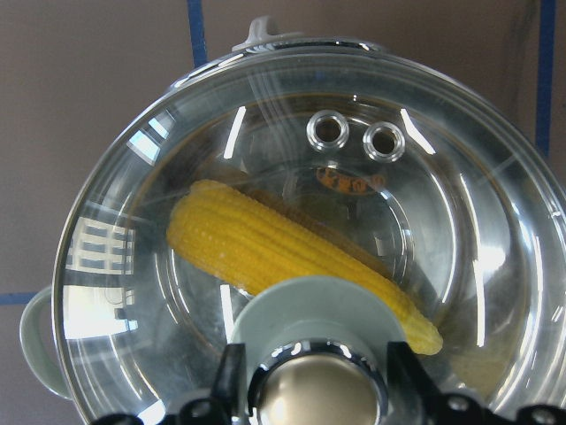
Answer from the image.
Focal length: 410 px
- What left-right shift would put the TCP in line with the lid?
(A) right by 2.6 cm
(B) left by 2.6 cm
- (A)
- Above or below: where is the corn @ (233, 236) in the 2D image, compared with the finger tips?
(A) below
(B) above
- (B)
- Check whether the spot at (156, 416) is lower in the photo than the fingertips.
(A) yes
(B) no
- (A)
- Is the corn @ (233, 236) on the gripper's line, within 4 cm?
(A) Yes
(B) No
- (B)
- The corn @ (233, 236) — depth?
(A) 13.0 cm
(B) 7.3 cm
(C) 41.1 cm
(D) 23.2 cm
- (D)
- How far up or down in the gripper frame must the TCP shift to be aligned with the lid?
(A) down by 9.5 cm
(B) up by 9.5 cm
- (B)
